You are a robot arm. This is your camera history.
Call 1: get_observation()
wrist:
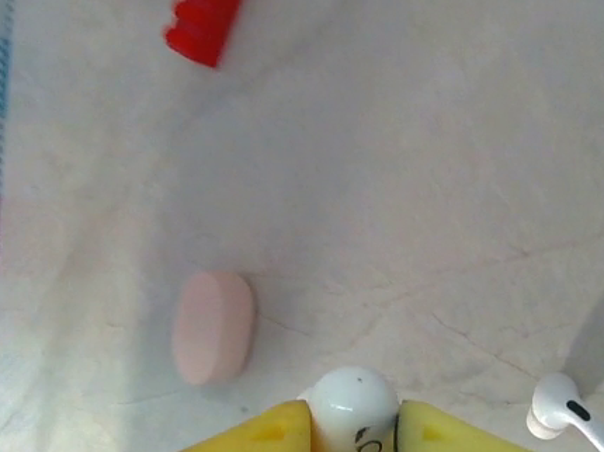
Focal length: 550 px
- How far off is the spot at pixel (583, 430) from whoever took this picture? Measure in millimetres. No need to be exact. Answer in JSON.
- {"result_mm": 166}
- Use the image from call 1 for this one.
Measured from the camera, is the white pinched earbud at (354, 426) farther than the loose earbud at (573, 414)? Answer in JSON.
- {"result": false}
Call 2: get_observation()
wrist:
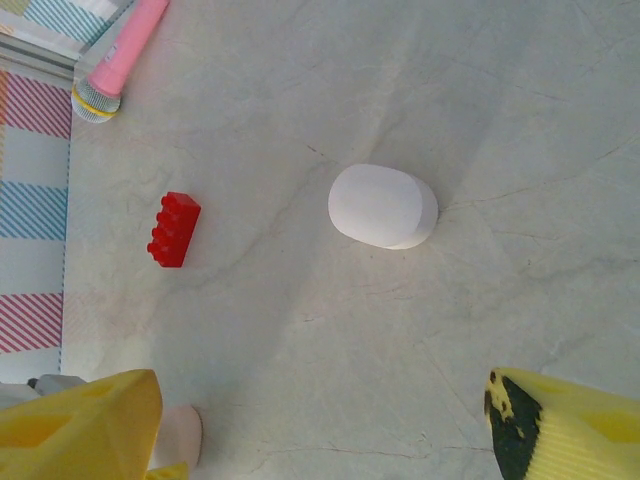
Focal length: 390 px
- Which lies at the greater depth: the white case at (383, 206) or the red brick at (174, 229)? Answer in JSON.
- {"result": "red brick"}
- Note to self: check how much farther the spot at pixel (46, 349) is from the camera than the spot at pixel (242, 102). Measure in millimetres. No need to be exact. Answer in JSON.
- {"result_mm": 300}
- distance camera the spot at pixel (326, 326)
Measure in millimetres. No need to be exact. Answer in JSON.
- {"result_mm": 251}
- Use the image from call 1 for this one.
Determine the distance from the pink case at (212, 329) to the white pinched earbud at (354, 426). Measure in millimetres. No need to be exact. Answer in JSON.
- {"result_mm": 205}
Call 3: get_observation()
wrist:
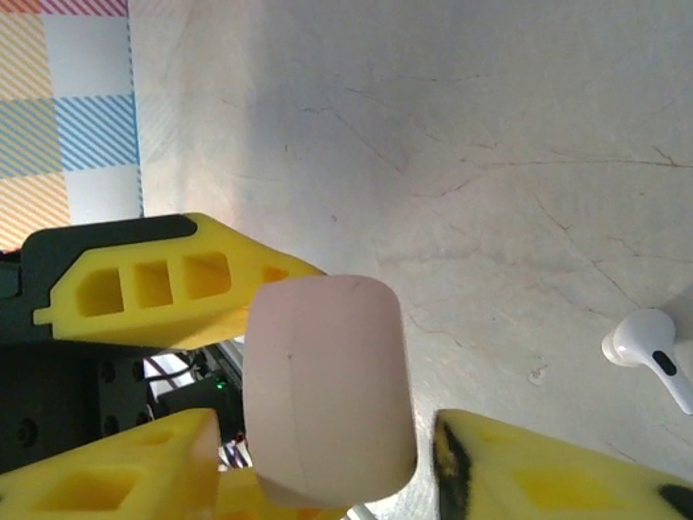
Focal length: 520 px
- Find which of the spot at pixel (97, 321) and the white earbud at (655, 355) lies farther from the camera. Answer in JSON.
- {"result": "white earbud at (655, 355)"}
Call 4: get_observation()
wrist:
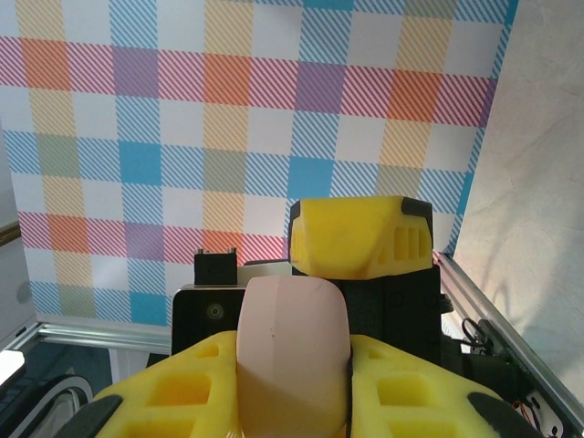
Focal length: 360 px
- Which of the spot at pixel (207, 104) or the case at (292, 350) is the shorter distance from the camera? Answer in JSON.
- {"result": "case at (292, 350)"}
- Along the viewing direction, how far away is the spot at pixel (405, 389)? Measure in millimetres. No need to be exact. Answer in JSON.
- {"result_mm": 70}
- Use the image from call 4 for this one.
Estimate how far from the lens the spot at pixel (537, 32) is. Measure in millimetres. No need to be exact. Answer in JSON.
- {"result_mm": 500}
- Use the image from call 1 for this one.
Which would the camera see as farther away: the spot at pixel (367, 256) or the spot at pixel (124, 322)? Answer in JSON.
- {"result": "spot at pixel (124, 322)"}
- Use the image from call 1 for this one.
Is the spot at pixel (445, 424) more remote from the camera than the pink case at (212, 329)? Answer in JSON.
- {"result": false}
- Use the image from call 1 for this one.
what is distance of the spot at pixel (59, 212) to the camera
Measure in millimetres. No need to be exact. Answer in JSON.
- {"result_mm": 471}
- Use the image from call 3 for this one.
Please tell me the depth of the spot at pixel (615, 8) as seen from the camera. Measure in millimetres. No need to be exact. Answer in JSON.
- {"result_mm": 153}
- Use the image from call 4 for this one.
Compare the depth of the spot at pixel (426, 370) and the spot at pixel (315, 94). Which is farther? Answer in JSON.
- {"result": "spot at pixel (315, 94)"}
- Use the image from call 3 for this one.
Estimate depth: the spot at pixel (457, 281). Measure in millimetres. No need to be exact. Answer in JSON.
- {"result_mm": 229}
